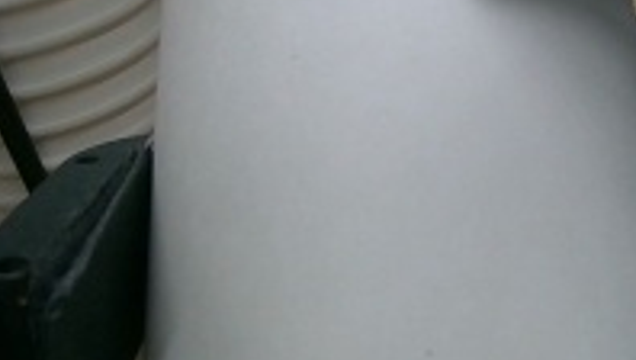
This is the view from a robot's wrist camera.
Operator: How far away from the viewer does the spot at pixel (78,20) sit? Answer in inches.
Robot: 7.1 inches
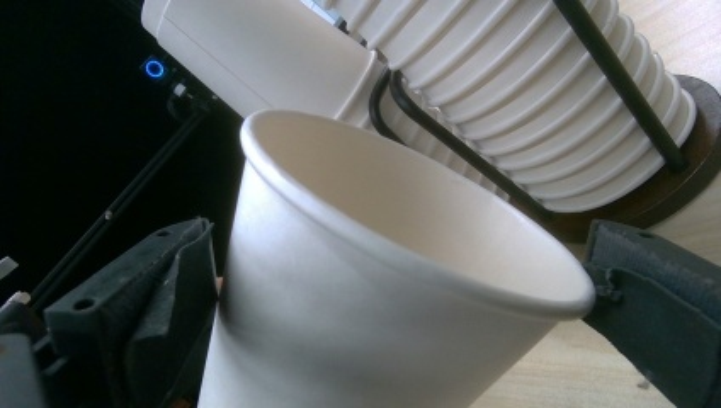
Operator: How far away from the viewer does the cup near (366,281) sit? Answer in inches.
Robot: 2.0 inches
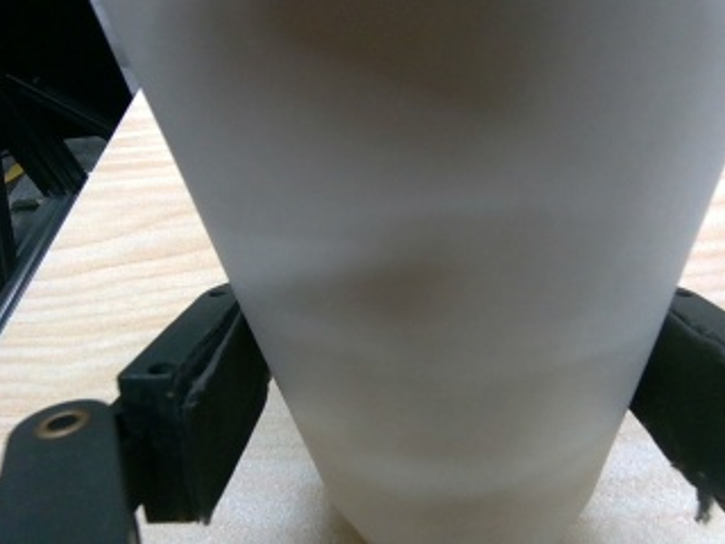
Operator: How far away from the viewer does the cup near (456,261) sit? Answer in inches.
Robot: 1.8 inches
